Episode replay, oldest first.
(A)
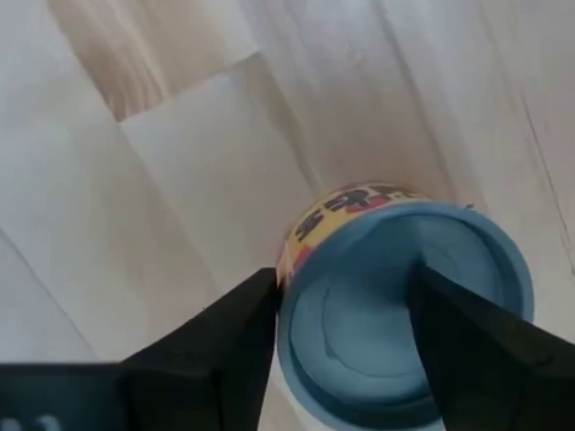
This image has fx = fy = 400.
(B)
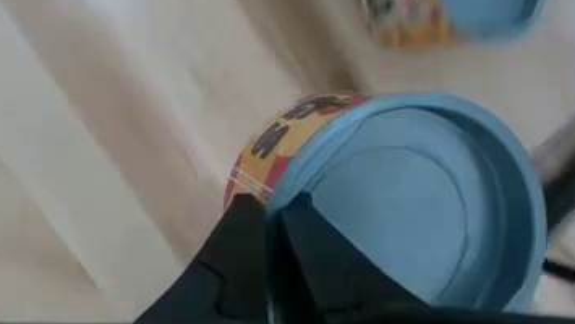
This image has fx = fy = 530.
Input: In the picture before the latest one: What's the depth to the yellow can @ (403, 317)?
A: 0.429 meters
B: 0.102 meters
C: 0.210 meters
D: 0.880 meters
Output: B
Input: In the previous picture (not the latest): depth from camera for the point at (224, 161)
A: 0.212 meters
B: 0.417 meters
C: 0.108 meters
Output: C
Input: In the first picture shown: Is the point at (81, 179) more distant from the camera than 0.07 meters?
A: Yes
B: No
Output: A
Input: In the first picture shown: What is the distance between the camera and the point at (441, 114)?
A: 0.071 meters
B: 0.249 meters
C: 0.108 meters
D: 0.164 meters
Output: C
